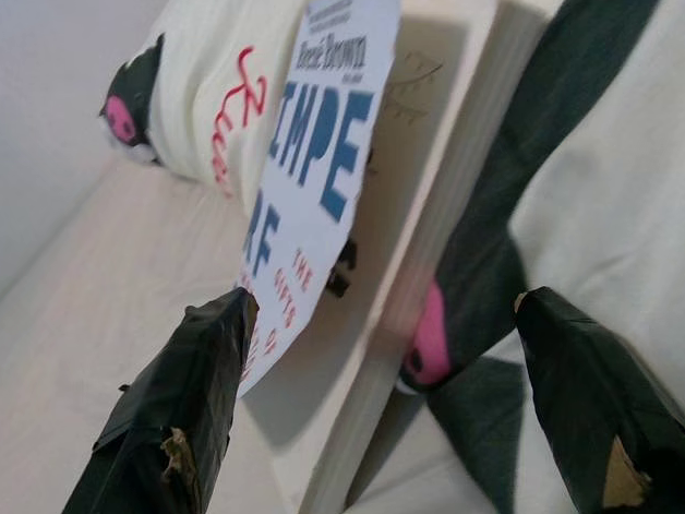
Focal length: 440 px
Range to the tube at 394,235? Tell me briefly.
I don't see any tube in this image.

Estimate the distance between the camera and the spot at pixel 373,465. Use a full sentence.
The spot at pixel 373,465 is at a depth of 17.3 centimeters.

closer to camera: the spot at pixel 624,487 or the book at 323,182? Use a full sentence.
In the depth comparison of the spot at pixel 624,487 and the book at 323,182, the closer one is the spot at pixel 624,487.

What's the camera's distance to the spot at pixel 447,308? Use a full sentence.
Relative to the camera, the spot at pixel 447,308 sits at a depth of 13.6 centimeters.

